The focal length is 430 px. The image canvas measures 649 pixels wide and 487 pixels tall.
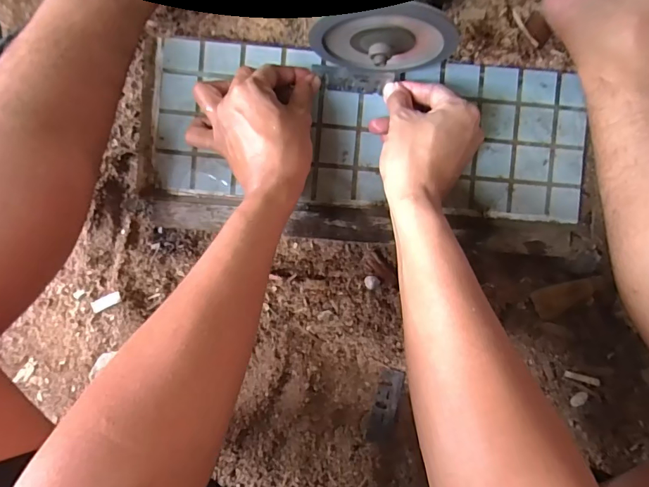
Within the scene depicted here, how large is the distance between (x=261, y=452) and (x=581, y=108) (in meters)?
0.503

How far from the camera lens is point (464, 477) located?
257 mm

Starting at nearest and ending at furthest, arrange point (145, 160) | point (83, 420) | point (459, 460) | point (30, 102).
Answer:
point (83, 420)
point (459, 460)
point (30, 102)
point (145, 160)

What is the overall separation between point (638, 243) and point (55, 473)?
0.447 meters

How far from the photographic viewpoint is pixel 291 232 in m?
0.450

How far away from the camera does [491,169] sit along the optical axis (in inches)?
17.71

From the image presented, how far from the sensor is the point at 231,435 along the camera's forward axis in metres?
0.480

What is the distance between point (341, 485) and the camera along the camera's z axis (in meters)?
0.489

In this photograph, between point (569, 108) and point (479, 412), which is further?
point (569, 108)

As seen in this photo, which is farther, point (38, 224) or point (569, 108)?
point (569, 108)

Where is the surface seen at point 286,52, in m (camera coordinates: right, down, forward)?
(-0.038, -0.193, 0.438)

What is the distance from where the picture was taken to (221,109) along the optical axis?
382mm

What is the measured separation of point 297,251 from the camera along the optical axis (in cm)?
48.5

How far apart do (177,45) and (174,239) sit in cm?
20.0

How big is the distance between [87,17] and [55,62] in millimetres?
57

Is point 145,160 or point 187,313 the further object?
point 145,160

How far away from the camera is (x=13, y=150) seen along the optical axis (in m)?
0.317

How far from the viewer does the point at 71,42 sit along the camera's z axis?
0.362 m

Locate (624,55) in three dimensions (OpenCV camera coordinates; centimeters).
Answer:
(28.9, -18.1, 41.8)

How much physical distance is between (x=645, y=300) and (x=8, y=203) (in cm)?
51.0

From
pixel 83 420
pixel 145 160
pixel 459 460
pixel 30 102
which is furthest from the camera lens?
pixel 145 160

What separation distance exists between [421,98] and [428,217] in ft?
0.456

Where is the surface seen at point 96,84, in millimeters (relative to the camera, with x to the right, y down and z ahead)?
(-197, -138, 375)
